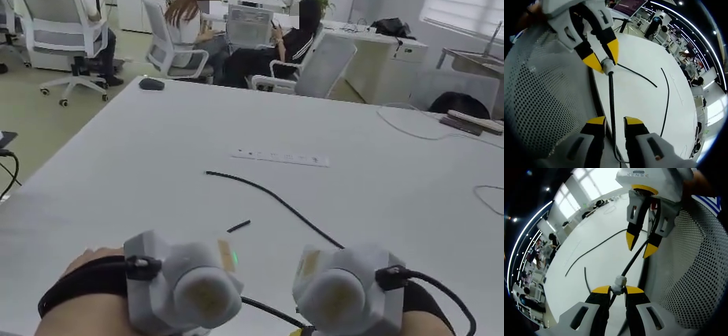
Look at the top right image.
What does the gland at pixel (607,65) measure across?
Around 0.021 metres across.
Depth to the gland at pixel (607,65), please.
I'd estimate 0.110 metres.
